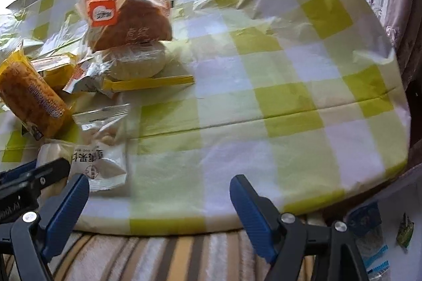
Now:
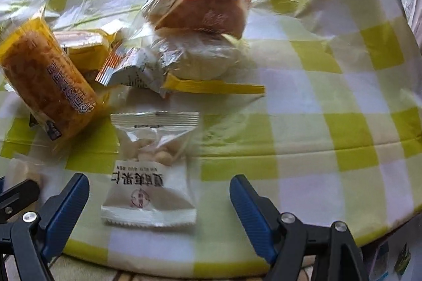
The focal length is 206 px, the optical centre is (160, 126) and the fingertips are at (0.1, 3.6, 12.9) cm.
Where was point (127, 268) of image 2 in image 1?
[86, 228]
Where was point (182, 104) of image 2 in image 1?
[126, 99]
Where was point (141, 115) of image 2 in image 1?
[92, 112]
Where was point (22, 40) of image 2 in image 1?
[8, 69]
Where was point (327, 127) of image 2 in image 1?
[257, 100]
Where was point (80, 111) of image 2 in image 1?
[53, 116]
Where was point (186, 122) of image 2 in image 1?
[121, 112]
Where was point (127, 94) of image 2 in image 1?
[91, 98]
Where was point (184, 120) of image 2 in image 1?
[120, 111]
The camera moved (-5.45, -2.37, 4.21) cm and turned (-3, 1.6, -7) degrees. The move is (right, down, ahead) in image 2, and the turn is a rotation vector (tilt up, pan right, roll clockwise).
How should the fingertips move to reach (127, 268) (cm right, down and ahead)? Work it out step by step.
Match in image 1: (86, 228)
Lens distortion: too large to triangulate
Depth ≈ 11.0 cm
Right of the camera ≈ -2.1 cm
Down from the camera ≈ 9.3 cm
Offset = (right, down, depth) - fingertips = (-2.1, 9.3, 11.0) - (0.1, 3.6, 12.9) = (-2.2, 5.7, -1.9) cm
Between the fingers? no
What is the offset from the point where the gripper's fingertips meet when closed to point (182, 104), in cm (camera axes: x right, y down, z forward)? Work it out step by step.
Match in image 1: (126, 99)
Lens distortion: small
With the camera's turn undone = (126, 99) rotated by (3, -1.6, 7) degrees = (124, 83)
Shift in x = 124 - 182 = -58 px
Pixels from centre = 124 - 160 = -36 px
Depth = (focal length · move right - pixels from centre · move ahead) / shift = (206 · (-5.45) - (-36) · 4.21) / (-58) = (-1122.7 - (-151.56)) / (-58) = -971.14 / (-58) = 16.7 cm
Right of the camera = (x - centre x) · depth / focal length = (182 - 160) · 16.7 / 206 = 1.8 cm
Down from the camera = (y - centre y) · depth / focal length = (104 - 126) · 16.7 / 206 = -1.8 cm
Offset = (right, down, depth) - fingertips = (1.8, -1.8, 16.7) - (0.1, 3.6, 12.9) = (1.7, -5.4, 3.8) cm
Between the fingers? no
